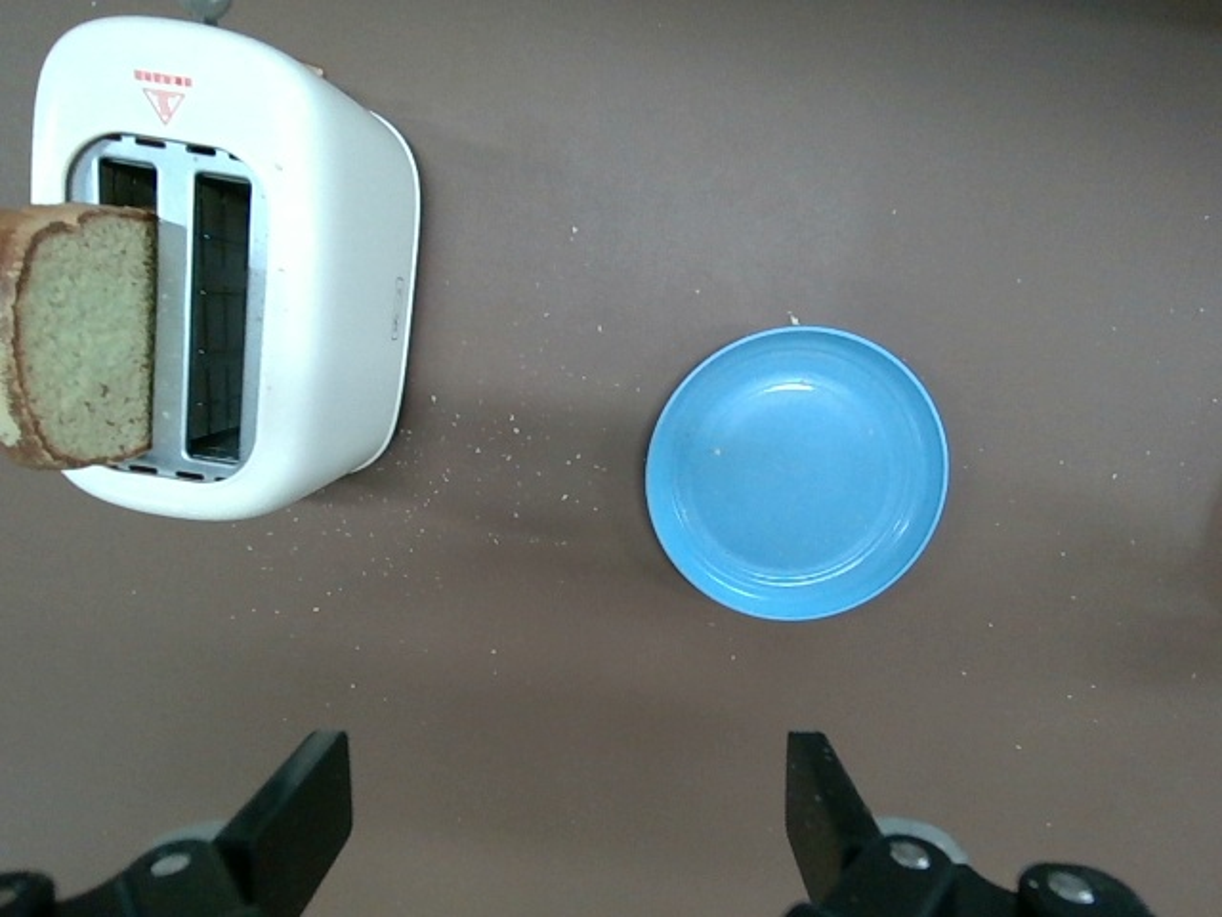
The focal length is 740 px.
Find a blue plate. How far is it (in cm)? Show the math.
Pixel: (799, 467)
Endpoints: (690, 580), (904, 366)
Size in pixels = sqrt((904 - 690)**2 + (580 - 366)**2) = 303 px
Real size ~ 19.7 cm
Distance = focal length * real size / size in pixels = 740 * 19.7 / 303 = 48.1 cm
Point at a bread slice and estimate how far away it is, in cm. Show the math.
Pixel: (79, 262)
Endpoints: (78, 205), (78, 467)
Size in pixels = 467 - 205 = 262 px
Real size ~ 10.3 cm
Distance = focal length * real size / size in pixels = 740 * 10.3 / 262 = 29.1 cm
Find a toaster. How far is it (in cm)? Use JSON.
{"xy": [281, 190], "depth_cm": 31.7}
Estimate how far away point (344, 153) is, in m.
0.344
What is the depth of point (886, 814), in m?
0.568
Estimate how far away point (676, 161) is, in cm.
46.7
